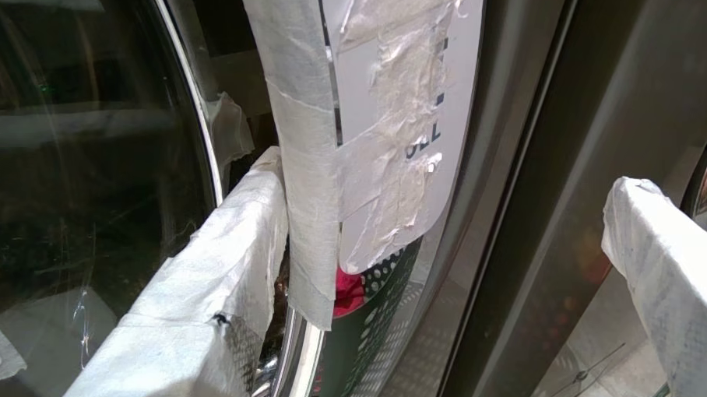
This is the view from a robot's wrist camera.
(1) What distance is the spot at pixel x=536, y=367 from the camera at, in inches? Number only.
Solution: 14.7
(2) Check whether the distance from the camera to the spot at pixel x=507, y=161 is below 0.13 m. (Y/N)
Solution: N
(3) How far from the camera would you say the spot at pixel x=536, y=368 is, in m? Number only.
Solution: 0.377
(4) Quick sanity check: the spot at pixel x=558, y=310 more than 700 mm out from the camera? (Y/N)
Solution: N
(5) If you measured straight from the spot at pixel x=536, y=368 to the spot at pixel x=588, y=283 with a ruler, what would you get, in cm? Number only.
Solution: 9.5
